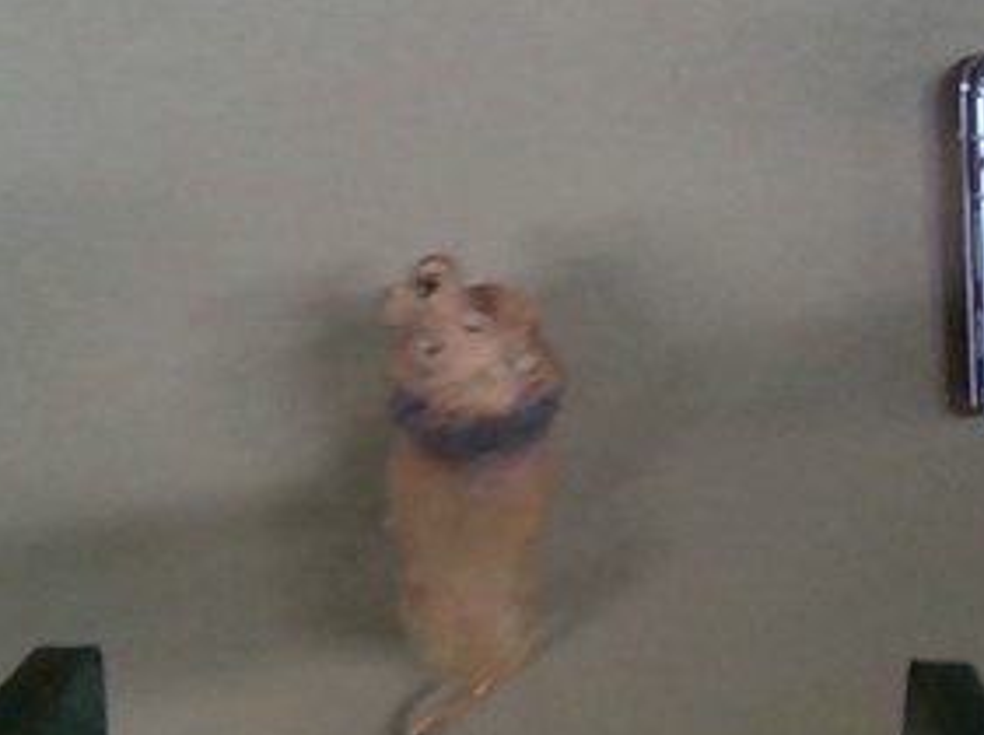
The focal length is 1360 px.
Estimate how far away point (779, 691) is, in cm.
33.7
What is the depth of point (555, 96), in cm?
30.3
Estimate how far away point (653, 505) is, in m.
0.323
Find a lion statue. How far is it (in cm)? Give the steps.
Location: (460, 495)
Endpoints: (386, 506), (547, 503)
Span in the image = sqrt((547 - 386)^2 + (506 - 503)^2) = 161 px
Real span: about 3.2 cm
Distance = focal length * real span / span in the image = 1360 * 3.2 / 161 = 27.0 cm
